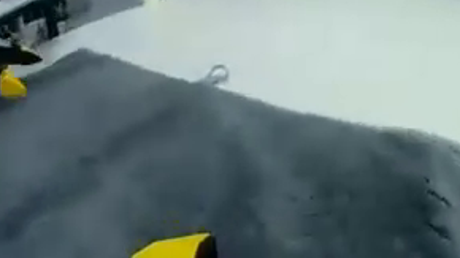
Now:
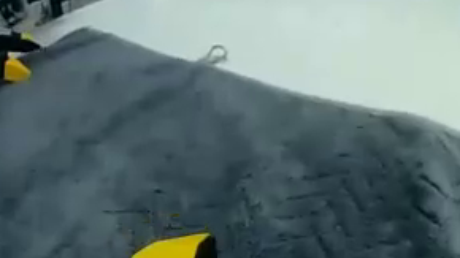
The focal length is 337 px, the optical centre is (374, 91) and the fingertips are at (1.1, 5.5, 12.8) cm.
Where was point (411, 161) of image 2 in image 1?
[418, 177]
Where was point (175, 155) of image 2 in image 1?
[177, 175]
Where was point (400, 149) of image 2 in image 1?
[407, 165]
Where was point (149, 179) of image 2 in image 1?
[152, 199]
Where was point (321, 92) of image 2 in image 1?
[323, 111]
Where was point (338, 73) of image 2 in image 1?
[338, 93]
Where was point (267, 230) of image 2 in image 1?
[277, 249]
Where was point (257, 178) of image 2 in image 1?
[264, 197]
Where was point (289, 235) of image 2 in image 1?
[300, 254]
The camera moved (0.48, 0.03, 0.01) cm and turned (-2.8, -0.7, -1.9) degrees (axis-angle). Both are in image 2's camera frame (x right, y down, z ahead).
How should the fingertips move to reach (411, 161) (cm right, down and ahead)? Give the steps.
Same point in image 1: (418, 177)
Lens distortion: small
Without the rotation = (418, 177) rotated by (2.8, 0.7, 1.9) degrees = (419, 161)
Shift in x = 419 − 411 = 8 px, too small to triangulate
Depth ≈ 22.2 cm
Right of the camera = (x − centre x) × depth / focal length = (411 − 374) × 22.2 / 337 = 2.4 cm
Down from the camera = (y − centre y) × depth / focal length = (161 − 91) × 22.2 / 337 = 4.6 cm
Offset = (right, down, depth) − fingertips = (2.4, 4.6, 22.2) − (1.1, 5.5, 12.8) = (1.3, -0.9, 9.4) cm
Between the fingers? no
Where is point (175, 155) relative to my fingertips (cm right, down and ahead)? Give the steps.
Same point in image 1: (177, 175)
Lens distortion: too large to triangulate
Depth ≈ 20.4 cm
Right of the camera ≈ -14.1 cm
Down from the camera ≈ 4.6 cm
Offset = (right, down, depth) − fingertips = (-14.1, 4.6, 20.4) − (1.1, 5.5, 12.8) = (-15.2, -0.9, 7.6) cm
Between the fingers? no
